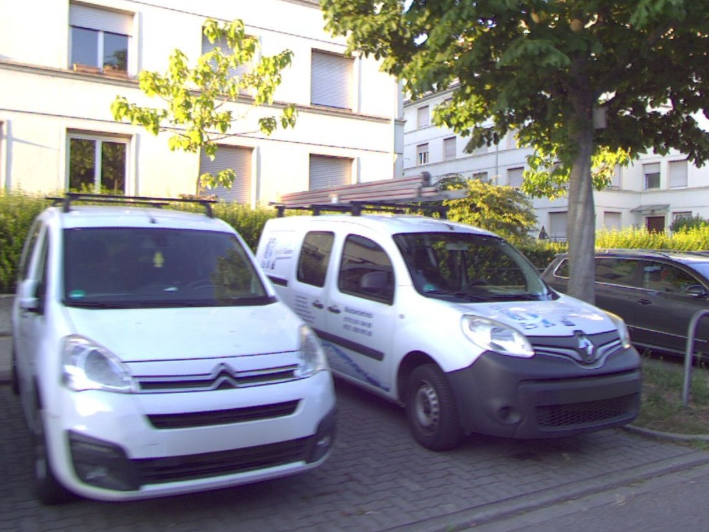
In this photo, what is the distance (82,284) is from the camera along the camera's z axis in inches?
202

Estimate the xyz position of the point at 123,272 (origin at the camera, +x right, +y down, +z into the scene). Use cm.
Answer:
(-210, 6, 574)

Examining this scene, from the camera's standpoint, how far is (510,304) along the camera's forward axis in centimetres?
513

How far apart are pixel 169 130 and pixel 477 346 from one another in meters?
13.9

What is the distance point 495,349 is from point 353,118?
625 inches

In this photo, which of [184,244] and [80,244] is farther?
[184,244]

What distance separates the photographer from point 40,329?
366 centimetres

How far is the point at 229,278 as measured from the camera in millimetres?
4610

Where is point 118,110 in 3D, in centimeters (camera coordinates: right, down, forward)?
(-492, -312, 1312)

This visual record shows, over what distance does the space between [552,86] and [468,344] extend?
4.54m

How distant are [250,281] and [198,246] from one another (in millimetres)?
1132

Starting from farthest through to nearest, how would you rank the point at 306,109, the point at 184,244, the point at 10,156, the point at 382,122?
the point at 382,122, the point at 306,109, the point at 10,156, the point at 184,244

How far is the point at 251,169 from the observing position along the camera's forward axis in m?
18.0

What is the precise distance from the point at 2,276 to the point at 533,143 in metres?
8.16

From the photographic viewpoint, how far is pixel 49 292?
398 cm

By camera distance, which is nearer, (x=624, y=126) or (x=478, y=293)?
(x=478, y=293)

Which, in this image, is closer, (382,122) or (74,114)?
(74,114)

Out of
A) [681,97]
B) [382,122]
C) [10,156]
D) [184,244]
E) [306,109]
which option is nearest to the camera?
[184,244]

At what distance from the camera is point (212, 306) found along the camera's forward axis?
4111 millimetres

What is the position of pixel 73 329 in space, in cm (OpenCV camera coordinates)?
(-156, 34, 352)

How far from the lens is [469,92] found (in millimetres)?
8840

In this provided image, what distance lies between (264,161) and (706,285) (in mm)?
12436

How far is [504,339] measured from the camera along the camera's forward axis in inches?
189
